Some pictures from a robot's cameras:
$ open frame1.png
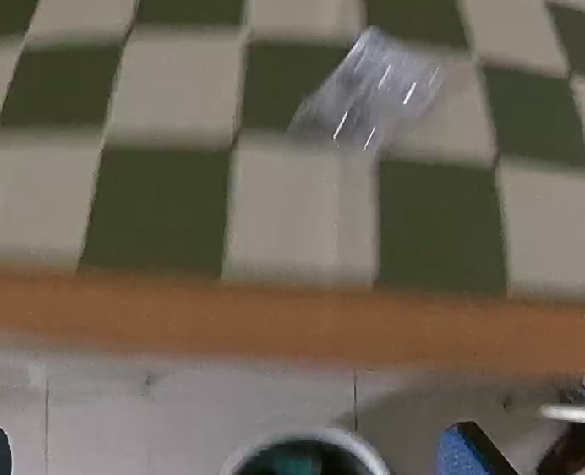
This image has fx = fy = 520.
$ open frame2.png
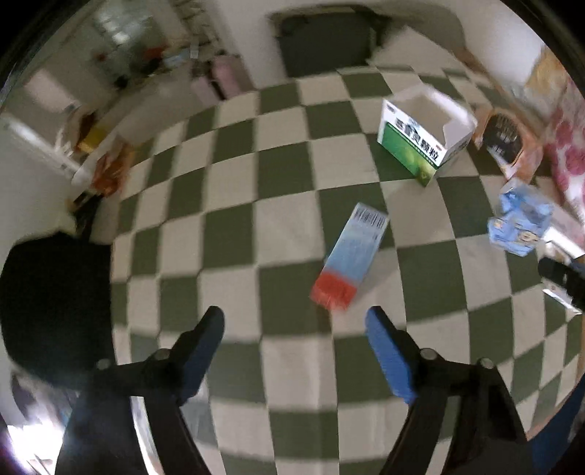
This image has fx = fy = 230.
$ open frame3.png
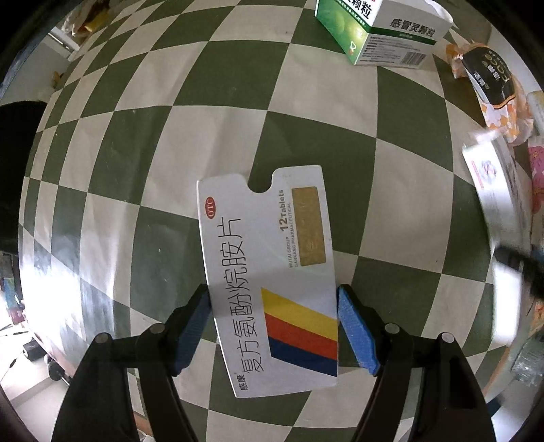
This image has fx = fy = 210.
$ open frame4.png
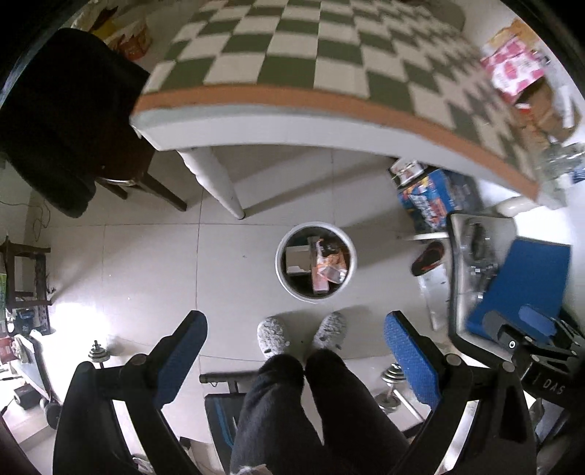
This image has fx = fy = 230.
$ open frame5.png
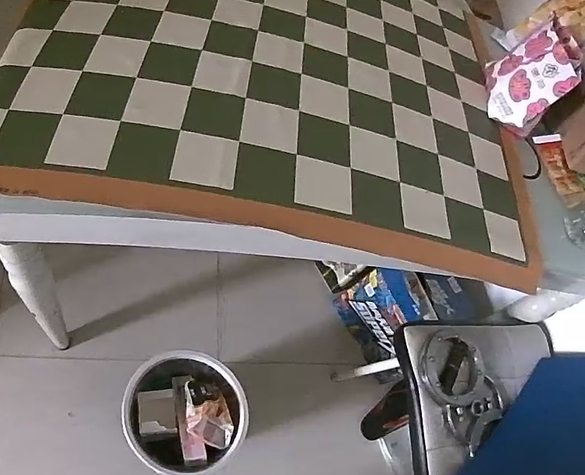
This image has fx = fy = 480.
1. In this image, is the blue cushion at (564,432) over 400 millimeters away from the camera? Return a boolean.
true
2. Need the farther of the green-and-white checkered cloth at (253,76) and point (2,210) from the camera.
the green-and-white checkered cloth at (253,76)
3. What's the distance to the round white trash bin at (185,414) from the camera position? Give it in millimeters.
858 millimeters
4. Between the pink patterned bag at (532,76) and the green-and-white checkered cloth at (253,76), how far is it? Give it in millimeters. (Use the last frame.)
460 millimeters
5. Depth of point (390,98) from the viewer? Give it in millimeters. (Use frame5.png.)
710 millimeters
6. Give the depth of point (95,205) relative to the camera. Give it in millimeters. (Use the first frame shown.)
249 millimeters
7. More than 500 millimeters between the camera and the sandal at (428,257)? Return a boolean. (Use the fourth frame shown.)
true
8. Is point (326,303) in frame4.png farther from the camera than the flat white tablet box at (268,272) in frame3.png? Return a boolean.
true
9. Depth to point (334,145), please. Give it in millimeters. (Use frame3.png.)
132 millimeters
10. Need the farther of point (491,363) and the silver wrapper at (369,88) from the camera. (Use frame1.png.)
the silver wrapper at (369,88)
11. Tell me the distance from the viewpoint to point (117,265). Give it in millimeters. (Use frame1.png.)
238 millimeters
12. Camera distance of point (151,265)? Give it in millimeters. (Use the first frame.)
240 millimeters
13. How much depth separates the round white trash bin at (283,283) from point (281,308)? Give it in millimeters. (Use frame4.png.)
248 millimeters
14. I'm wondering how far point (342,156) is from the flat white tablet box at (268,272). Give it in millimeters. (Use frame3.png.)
93 millimeters
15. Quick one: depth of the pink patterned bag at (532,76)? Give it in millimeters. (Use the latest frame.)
708 millimeters
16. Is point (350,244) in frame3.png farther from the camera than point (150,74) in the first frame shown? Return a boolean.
false
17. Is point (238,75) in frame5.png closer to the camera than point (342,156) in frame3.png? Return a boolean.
false
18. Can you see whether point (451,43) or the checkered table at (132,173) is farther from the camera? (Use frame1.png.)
point (451,43)
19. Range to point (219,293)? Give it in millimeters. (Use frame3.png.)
105 millimeters
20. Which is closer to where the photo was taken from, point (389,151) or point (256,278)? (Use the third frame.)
point (256,278)
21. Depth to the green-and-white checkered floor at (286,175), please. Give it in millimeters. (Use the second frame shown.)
259 millimeters
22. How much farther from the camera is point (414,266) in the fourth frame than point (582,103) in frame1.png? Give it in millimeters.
642 millimeters
